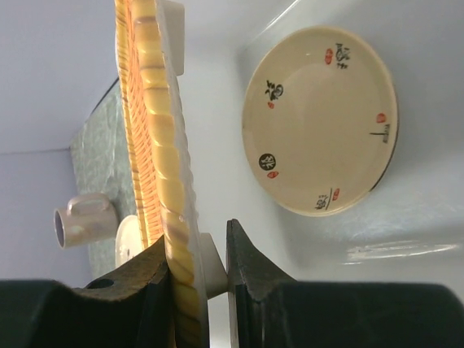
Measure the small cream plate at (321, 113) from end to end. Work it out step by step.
Actual size ≈ 15.0 cm
Edge pixels: (320, 27), (320, 215)
Apparent size = 215 − 27 = 188 px
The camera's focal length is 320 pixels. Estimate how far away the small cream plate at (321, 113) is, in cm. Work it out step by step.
Distance from the camera = focal length × actual size ÷ apparent size = 320 × 15.0 ÷ 188 = 25.5 cm
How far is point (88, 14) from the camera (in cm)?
43.3
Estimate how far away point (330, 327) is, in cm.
3.1
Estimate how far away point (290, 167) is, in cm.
30.0
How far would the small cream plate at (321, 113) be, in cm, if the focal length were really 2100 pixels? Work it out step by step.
Distance from the camera = focal length × actual size ÷ apparent size = 2100 × 15.0 ÷ 188 = 167.6 cm
